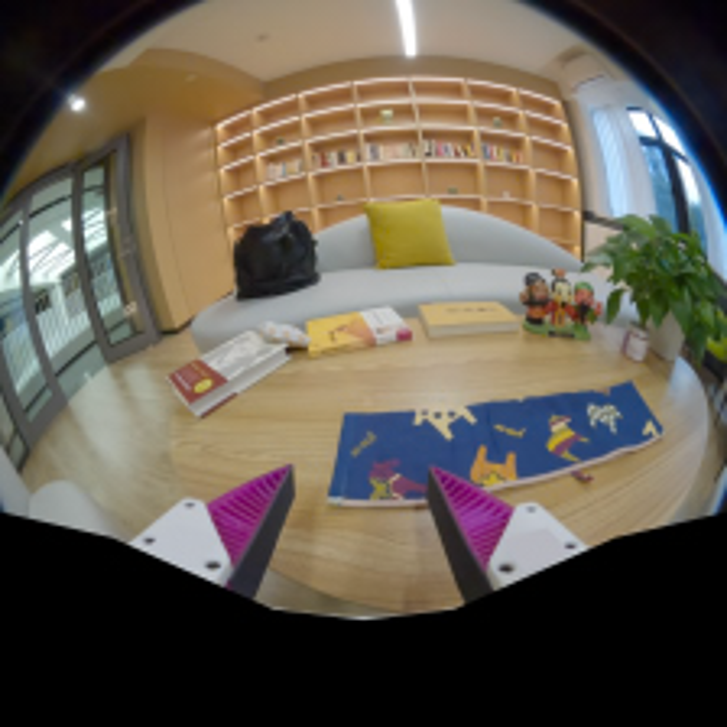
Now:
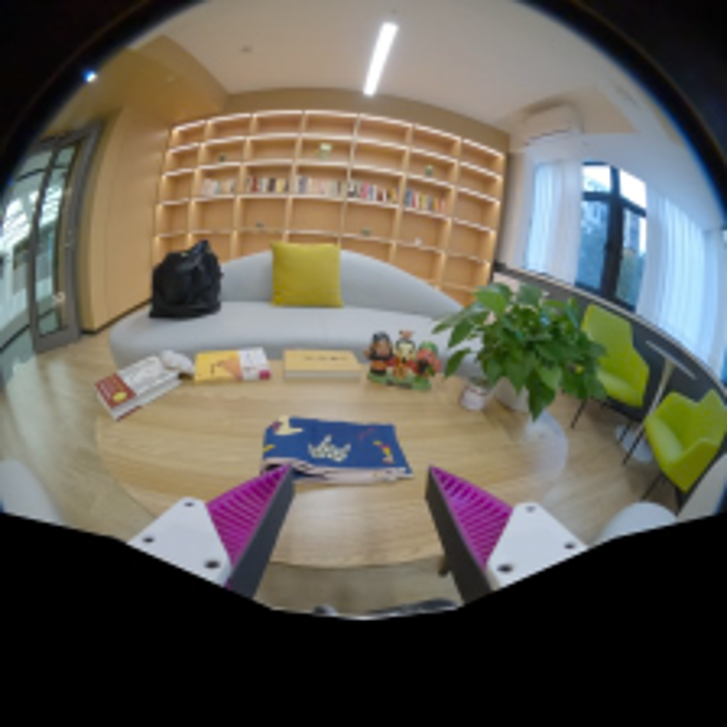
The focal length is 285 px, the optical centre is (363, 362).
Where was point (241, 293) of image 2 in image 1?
[340, 262]
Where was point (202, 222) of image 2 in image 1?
[277, 205]
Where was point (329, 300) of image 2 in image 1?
[439, 257]
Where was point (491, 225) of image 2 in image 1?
[571, 173]
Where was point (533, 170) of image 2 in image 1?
[590, 115]
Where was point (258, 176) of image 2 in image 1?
[324, 152]
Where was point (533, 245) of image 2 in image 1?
[614, 191]
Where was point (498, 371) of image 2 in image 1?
[659, 311]
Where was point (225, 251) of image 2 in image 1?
[309, 230]
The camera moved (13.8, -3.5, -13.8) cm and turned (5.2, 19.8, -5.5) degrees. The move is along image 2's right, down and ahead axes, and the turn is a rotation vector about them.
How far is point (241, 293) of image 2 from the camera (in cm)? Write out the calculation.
Same point in image 1: (340, 262)
Lens distortion: too large to triangulate
Depth ~ 150.2 cm
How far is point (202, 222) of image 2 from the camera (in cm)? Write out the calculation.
Same point in image 1: (277, 205)
Lens distortion: too large to triangulate
Depth ~ 250.0 cm
